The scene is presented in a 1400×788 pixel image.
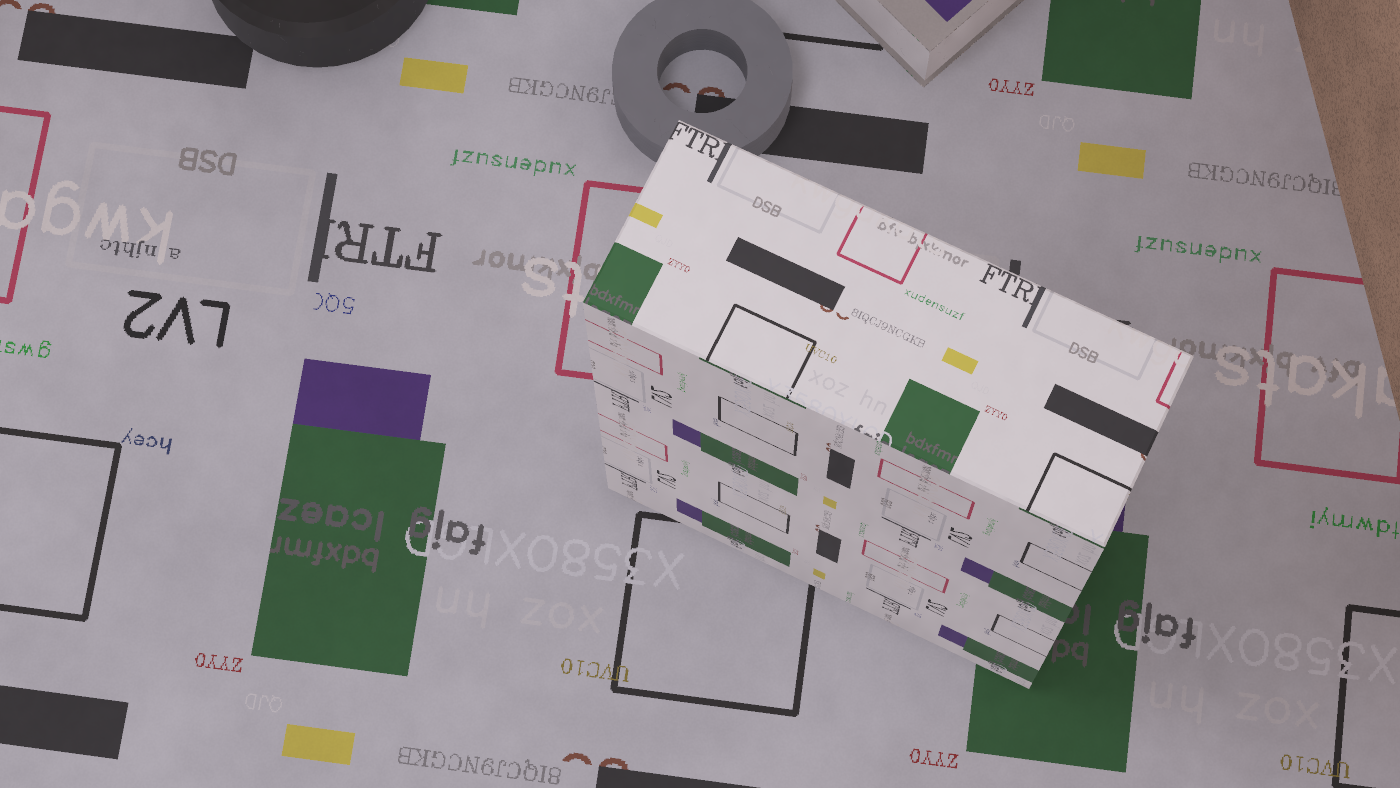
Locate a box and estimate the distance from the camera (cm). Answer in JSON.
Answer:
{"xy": [867, 402], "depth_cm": 83.7}

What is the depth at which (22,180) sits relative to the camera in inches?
42.51

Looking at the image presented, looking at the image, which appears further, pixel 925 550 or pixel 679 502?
pixel 679 502

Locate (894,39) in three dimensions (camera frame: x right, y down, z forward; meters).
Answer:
(0.069, -0.127, 1.082)

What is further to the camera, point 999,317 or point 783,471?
point 783,471

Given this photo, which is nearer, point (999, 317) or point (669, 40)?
point (999, 317)

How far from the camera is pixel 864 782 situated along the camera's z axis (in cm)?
101.8

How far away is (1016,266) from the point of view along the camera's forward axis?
1.07m

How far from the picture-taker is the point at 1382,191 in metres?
1.02

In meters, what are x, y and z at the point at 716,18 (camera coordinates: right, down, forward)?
(0.006, -0.133, 1.075)

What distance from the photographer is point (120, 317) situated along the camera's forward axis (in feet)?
3.50

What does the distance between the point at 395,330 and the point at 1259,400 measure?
30.2 cm

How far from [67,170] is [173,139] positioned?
3.9 centimetres

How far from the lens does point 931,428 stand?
0.83 meters

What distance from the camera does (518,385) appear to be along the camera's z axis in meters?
1.06

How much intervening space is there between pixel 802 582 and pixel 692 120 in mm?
167

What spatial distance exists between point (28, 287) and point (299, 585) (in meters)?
0.15

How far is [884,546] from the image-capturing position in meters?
0.94
